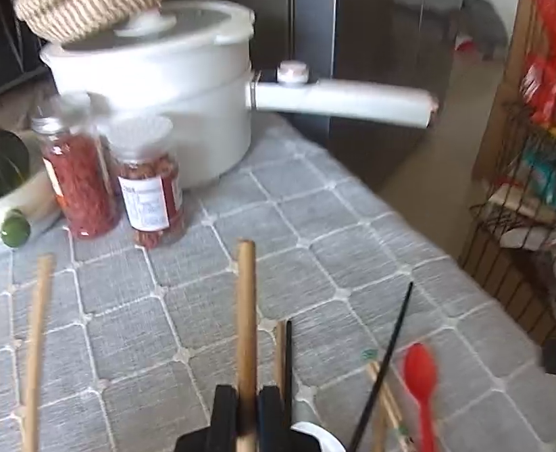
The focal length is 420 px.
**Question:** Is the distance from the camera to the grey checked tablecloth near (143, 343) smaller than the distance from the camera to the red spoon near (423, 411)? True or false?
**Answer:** False

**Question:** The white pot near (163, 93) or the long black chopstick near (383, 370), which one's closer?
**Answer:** The long black chopstick

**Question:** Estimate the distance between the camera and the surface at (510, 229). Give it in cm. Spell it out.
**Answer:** Fifty-four centimetres

